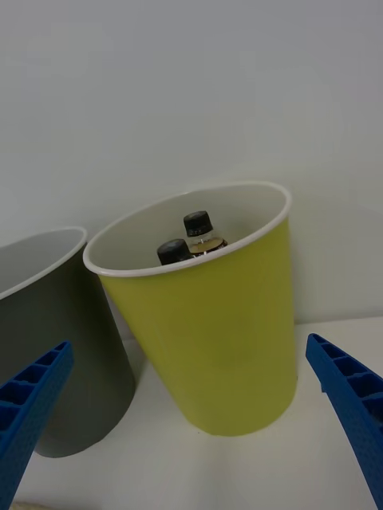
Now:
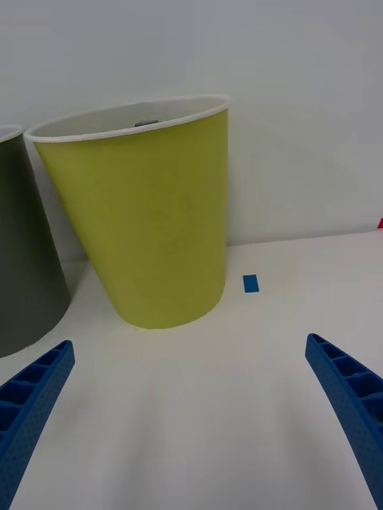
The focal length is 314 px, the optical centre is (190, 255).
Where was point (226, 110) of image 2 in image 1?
[285, 219]
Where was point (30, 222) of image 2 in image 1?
[95, 325]
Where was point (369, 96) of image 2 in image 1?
out of view
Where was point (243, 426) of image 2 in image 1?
out of view
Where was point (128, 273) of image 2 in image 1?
[188, 384]
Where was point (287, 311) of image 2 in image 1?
hidden
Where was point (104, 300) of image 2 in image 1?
[169, 389]
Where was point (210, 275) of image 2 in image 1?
[278, 381]
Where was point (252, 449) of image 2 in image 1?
out of view
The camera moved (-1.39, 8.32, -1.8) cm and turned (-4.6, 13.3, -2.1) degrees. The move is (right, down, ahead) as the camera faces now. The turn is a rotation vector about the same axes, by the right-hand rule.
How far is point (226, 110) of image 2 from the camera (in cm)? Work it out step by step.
In image 1: (285, 219)
Lens distortion: small
Corrected for the turn = (285, 219) rotated by (4.6, -13.3, 2.1) degrees = (212, 197)
Parallax in y = 197 - 110 = 87 px
Pixels from centre = 197 - 255 = -58 px
Depth = (focal length * move down - pixels from centre * move ahead) / parallax = (314 * 8.32 - (-58) * (-1.8)) / 87 = (2612.48 - 104.4) / 87 = 2508.08 / 87 = 28.8 cm
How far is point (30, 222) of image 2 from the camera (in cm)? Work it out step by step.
In image 1: (95, 325)
Lens distortion: small
Corrected for the turn = (95, 325) rotated by (4.6, -13.3, 2.1) degrees = (8, 300)
Parallax in y = 300 - 222 = 78 px
Pixels from centre = 300 - 255 = 45 px
Depth = (focal length * move down - pixels from centre * move ahead) / parallax = (314 * 8.32 - 45 * (-1.8)) / 78 = (2612.48 - (-81)) / 78 = 2693.48 / 78 = 34.5 cm
